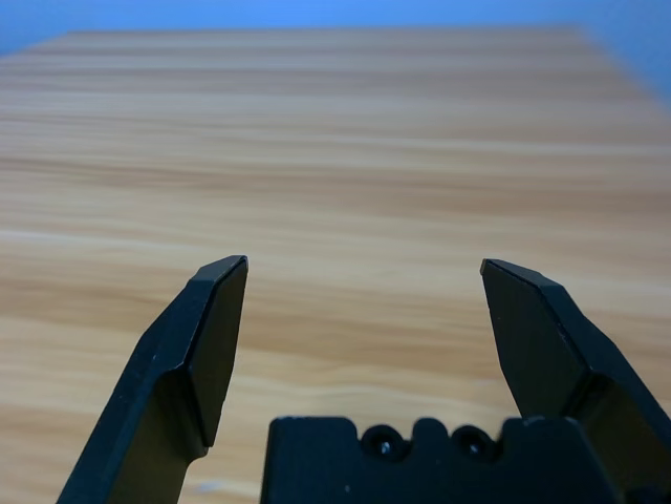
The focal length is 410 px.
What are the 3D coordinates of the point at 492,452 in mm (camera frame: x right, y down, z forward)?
(24, 30, 60)

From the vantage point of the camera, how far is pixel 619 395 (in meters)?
0.076

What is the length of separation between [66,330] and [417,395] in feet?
0.790

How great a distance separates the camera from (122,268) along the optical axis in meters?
0.342

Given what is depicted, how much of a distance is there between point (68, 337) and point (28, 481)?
0.328 feet

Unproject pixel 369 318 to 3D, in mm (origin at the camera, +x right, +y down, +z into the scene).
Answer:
(26, 44, 270)

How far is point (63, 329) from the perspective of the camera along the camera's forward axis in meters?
0.288

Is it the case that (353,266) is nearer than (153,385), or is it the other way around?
(153,385)

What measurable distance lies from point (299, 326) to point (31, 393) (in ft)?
0.539

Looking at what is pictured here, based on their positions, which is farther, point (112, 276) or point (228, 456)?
point (112, 276)

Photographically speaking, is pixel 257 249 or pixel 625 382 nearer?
pixel 625 382

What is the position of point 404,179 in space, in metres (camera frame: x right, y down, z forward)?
(0.075, -0.072, 0.419)

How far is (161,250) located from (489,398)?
0.280 metres

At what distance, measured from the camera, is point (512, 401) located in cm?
21.3

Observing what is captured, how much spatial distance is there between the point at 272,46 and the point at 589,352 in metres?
0.744

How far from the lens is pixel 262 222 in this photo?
37.8 centimetres

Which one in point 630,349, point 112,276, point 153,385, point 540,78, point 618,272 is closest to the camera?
point 153,385

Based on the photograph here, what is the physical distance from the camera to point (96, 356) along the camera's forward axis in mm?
265

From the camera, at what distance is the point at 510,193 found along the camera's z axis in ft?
1.240

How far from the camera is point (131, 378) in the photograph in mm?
76

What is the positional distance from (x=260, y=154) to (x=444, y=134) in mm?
218

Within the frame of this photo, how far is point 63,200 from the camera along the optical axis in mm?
445

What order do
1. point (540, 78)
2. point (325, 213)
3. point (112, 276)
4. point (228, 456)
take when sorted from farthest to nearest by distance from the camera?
1. point (540, 78)
2. point (325, 213)
3. point (112, 276)
4. point (228, 456)
